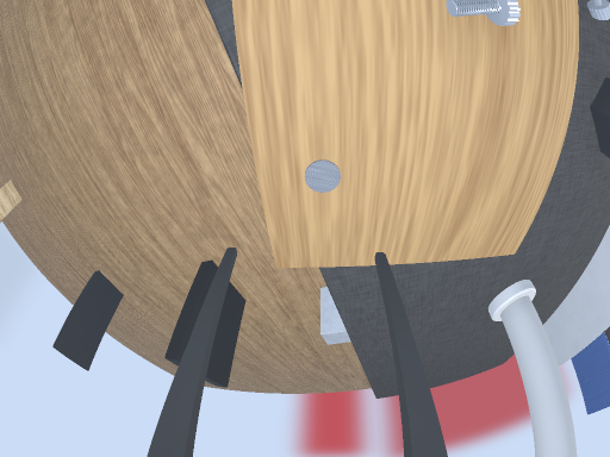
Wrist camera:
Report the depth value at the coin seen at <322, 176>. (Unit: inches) 6.6 in
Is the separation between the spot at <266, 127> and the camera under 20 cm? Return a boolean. true
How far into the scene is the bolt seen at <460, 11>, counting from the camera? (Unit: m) 0.072 m
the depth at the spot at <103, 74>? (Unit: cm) 64.6 cm
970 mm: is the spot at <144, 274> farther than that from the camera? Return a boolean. true
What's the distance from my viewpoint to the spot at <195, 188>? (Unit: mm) 1051 mm
